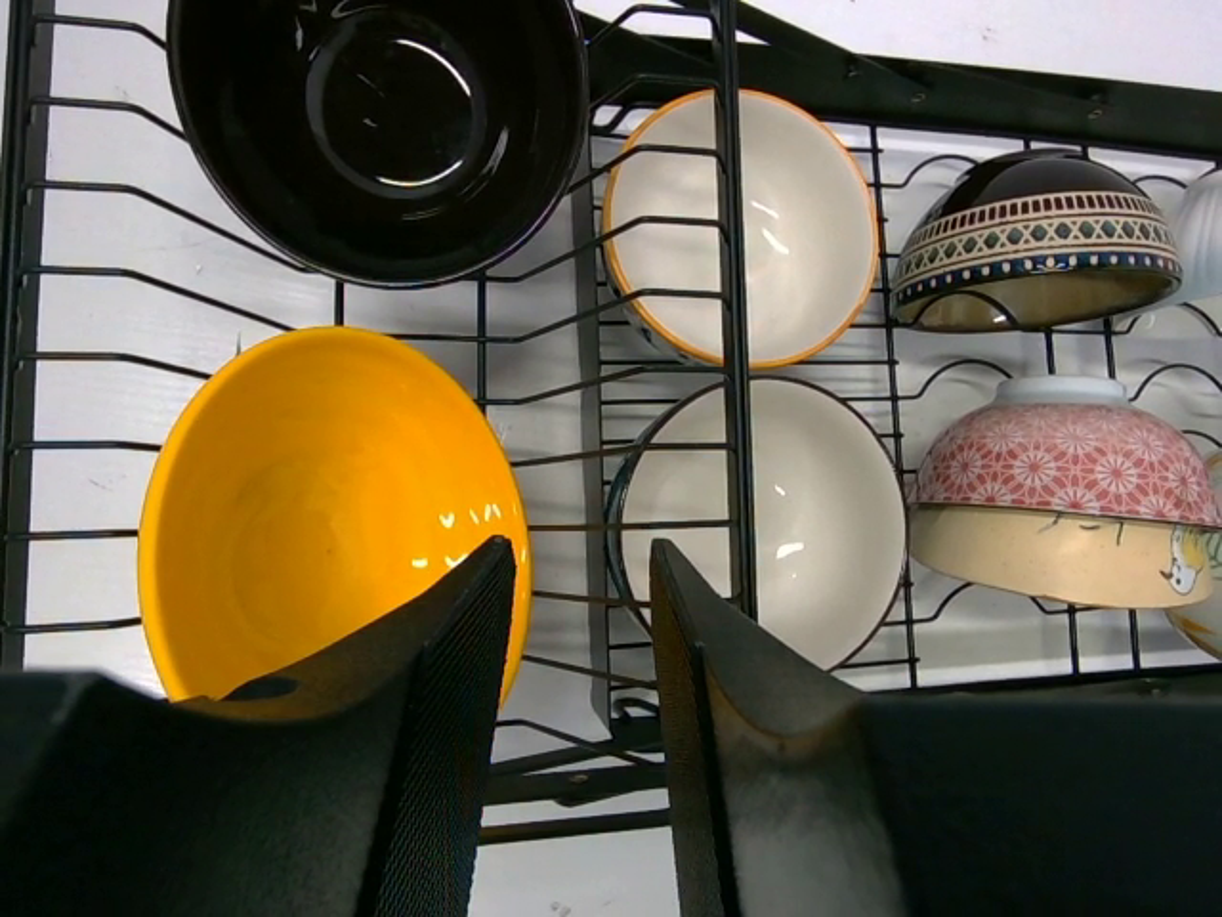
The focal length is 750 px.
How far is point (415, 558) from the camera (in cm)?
23.9
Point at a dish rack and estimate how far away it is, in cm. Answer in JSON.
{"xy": [134, 287], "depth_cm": 31.7}
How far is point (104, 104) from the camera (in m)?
0.30
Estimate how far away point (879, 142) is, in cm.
37.6
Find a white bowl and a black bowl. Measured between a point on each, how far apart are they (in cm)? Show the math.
White bowl: at (808, 205), depth ≈ 31.1 cm
Black bowl: at (392, 142), depth ≈ 25.2 cm
Difference across the image ≈ 15.7 cm
Depth difference = 31.1 − 25.2 = 5.9 cm
Total distance = √(difference across the image² + depth difference²) = √(15.7² + 5.9²) = 16.8 cm
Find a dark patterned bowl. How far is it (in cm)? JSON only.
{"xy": [1045, 239], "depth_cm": 27.9}
